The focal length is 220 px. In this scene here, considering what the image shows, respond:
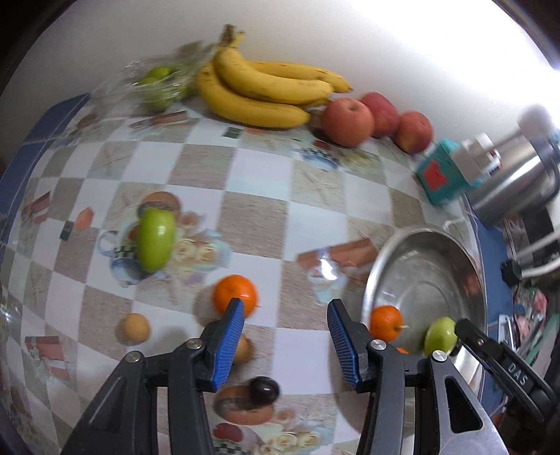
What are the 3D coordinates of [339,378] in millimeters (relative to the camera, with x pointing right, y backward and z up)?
(52, -169, -124)

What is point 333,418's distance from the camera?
15.2 centimetres

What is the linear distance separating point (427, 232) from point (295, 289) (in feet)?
0.553

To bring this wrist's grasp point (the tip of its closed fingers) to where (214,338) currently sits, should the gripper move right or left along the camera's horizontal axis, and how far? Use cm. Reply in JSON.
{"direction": "left", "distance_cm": 2.9}

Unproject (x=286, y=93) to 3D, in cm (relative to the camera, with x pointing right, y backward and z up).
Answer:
(0.3, -21.6, 18.8)

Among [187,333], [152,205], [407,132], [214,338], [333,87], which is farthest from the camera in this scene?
[407,132]

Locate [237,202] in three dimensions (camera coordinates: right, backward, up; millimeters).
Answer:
(-45, -207, 44)

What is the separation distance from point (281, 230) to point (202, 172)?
0.352ft

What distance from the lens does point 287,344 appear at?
0.570 feet

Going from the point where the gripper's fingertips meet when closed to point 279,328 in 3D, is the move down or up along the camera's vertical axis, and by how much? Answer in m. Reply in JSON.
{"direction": "down", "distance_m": 0.036}

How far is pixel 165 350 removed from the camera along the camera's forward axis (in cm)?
14.9

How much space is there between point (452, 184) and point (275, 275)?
27.7 cm

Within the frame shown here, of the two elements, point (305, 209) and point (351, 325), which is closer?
point (351, 325)

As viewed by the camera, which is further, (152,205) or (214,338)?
(152,205)

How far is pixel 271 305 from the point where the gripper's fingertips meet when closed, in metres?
0.056

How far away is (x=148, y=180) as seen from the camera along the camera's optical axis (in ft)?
0.644

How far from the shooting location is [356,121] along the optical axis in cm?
22.8

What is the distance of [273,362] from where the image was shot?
166 mm

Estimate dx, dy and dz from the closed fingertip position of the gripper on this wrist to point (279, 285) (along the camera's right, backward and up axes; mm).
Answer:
(-4, -59, 0)

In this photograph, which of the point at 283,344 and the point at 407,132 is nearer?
the point at 283,344

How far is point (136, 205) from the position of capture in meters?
0.186

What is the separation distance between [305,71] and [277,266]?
268 mm

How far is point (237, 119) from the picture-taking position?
0.782 ft

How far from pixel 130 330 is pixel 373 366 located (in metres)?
0.170

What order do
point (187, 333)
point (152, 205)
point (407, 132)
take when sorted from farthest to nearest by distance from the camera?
1. point (407, 132)
2. point (152, 205)
3. point (187, 333)

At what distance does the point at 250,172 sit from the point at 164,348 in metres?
0.194

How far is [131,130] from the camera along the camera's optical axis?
0.214 meters
